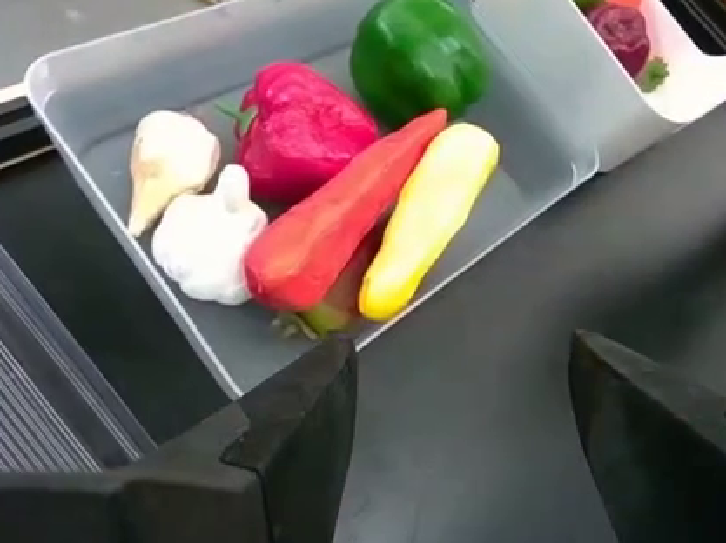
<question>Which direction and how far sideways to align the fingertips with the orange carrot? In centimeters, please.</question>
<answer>4 to the left</answer>
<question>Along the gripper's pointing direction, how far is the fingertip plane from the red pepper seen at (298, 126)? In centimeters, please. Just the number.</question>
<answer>19</answer>
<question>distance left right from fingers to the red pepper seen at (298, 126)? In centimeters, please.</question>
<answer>7 to the left</answer>
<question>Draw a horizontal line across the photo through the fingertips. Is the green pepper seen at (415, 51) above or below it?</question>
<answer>Above.</answer>
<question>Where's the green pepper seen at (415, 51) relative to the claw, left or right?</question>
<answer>left</answer>
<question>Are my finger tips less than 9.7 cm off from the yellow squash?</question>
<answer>No.</answer>
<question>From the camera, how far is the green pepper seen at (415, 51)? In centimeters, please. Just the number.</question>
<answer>33</answer>
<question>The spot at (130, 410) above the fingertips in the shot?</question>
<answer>No.</answer>
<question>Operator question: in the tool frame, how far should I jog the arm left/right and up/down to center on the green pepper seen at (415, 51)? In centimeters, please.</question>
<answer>1 to the left; 6 up</answer>
